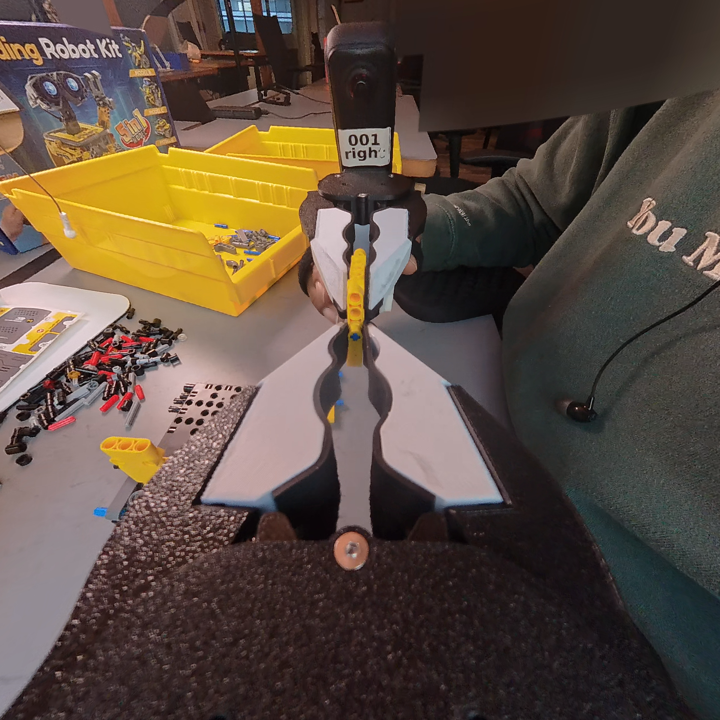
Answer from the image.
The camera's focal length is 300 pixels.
As far as I can tell, the yellow holed beam at pixel (356, 288) is fourteen centimetres from the camera.
Of pixel (672, 547) and the green sweatshirt at pixel (623, 350), the one sitting further away is the green sweatshirt at pixel (623, 350).
Of pixel (650, 332) and pixel (268, 176), the more distant from the viewpoint is pixel (268, 176).
Along the optical axis, pixel (658, 452) is offset behind pixel (481, 520) by eight centimetres.
Seen from the camera, pixel (636, 432) lies at a depth of fifteen centimetres.
The z-distance from the camera to pixel (213, 335) is thirty-two centimetres.
